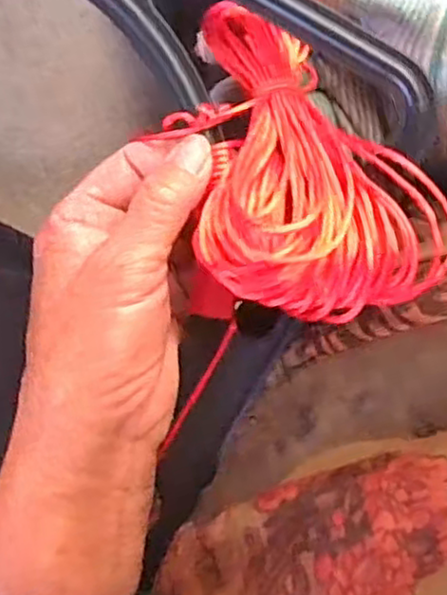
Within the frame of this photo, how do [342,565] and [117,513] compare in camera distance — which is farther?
[117,513]

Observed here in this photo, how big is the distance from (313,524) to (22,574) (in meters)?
0.104

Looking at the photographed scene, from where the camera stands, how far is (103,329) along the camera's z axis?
0.242 m

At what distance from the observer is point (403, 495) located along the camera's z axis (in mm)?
197

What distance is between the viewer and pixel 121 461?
0.264 meters

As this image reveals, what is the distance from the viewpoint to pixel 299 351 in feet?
0.886

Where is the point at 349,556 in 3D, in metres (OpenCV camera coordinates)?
(0.036, 0.070, 0.198)

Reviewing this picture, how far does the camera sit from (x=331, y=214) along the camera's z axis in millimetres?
242

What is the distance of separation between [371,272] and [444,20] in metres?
0.118

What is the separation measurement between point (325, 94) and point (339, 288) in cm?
12.5

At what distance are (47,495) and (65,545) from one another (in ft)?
0.063

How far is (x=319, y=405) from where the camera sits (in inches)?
9.72

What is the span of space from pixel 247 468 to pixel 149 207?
0.333 ft

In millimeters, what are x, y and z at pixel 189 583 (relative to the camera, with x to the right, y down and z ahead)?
(-10, 97, 259)

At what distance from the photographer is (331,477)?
0.703 feet

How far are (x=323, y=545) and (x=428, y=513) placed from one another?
3.2cm

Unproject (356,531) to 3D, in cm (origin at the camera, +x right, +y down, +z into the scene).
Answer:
(3.8, 6.4, 20.0)

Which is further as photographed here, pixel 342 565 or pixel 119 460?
pixel 119 460

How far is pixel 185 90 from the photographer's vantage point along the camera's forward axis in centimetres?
26.4

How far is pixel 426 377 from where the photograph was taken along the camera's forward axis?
0.764 feet
